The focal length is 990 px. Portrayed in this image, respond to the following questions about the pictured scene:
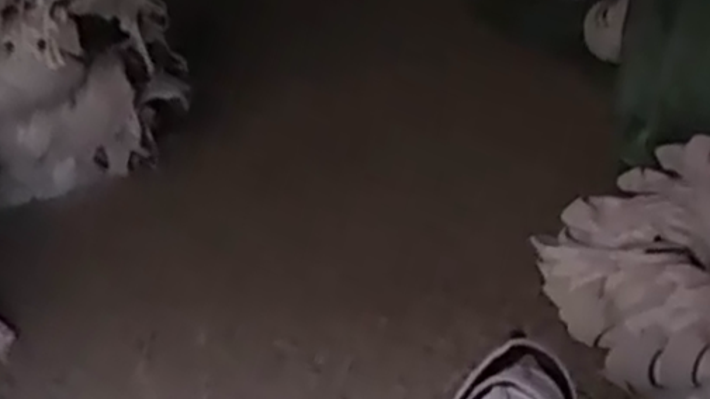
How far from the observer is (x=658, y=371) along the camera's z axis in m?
0.991

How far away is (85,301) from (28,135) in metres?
0.288

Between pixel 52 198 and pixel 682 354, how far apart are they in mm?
1149

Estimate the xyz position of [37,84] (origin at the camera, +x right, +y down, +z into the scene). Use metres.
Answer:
(-0.494, -0.182, 1.709)

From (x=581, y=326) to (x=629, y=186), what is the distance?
20.8 centimetres

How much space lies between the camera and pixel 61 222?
5.732ft

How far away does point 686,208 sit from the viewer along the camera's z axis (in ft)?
3.552

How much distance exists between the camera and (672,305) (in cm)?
104.4

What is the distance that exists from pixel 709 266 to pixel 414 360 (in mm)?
428

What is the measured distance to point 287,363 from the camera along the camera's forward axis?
1.372 m

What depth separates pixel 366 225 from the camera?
1.723 m

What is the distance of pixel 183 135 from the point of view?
1.939 metres

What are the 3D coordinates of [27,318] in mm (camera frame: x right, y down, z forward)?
(-485, 181, 1626)

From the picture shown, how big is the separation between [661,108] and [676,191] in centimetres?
13.2

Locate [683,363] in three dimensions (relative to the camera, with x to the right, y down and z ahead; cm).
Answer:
(33.3, 16.7, 96.7)

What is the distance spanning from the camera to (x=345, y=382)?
52.91 inches

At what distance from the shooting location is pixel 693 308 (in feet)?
3.394
